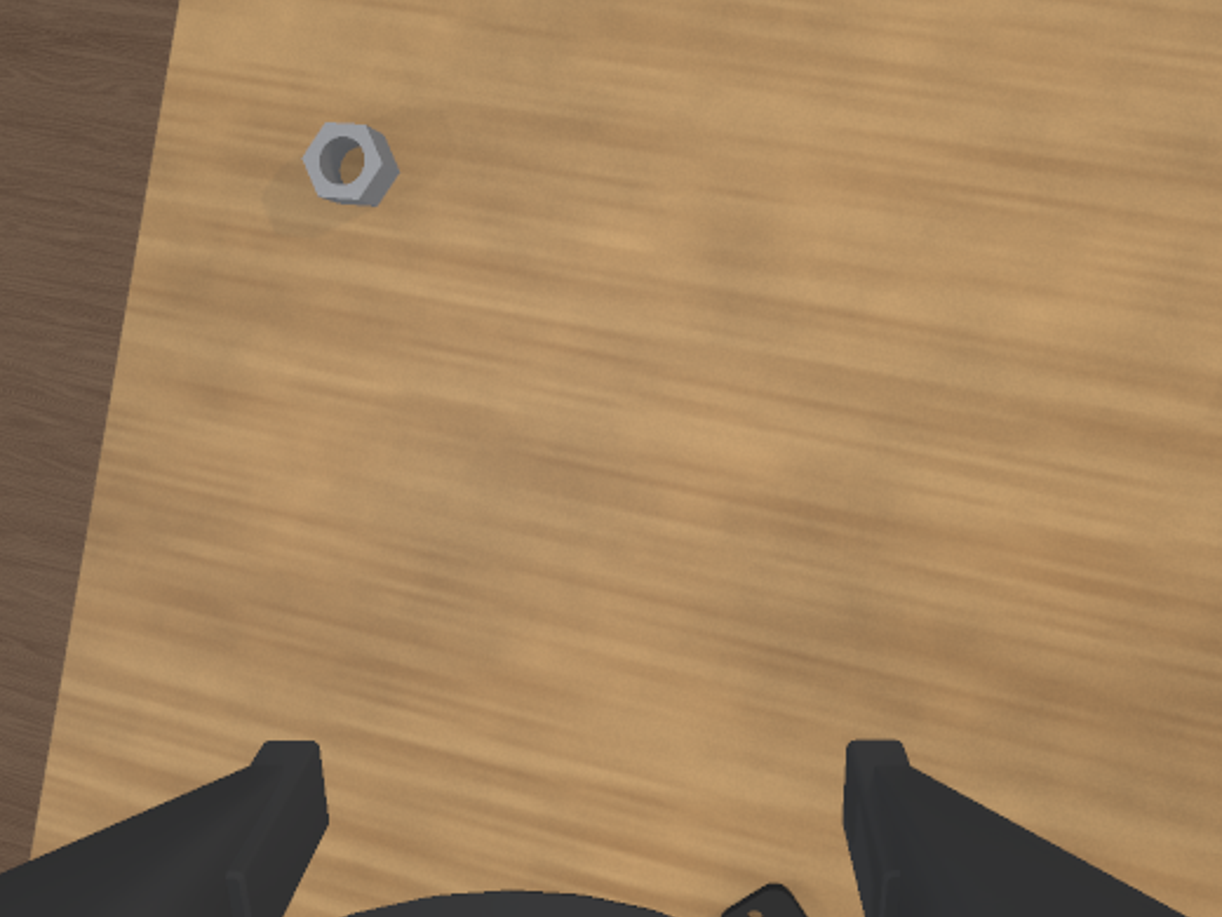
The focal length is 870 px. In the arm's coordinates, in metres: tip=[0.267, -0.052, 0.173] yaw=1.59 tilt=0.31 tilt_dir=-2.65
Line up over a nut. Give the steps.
Nut: pixel (334, 154)
Spot straight below the gripper: (676, 606)
Offset right in the picture ~ -0.091 m
Offset up in the picture ~ 0.117 m
Picture right, in the arm's axes = (cos(yaw), sin(yaw)) = (cos(1.59), sin(1.59)) = (-0.019, 1.000)
Picture up, in the arm's axes = (-sin(yaw), cos(yaw)) = (-1.000, -0.019)
Move = offset right * picture right + offset up * picture up = -0.091 * (-0.019, 1.000) + 0.117 * (-1.000, -0.019) = (-0.115, -0.093) m
Goal = tip + move = (0.267, -0.052) + (-0.115, -0.093) = (0.152, -0.145) m
Distance to move = sqrt((-0.115)**2 + (-0.093)**2) = 0.148 m
Lined up before the move (within 0.02 m)? 0.148 >= 0.02, so no
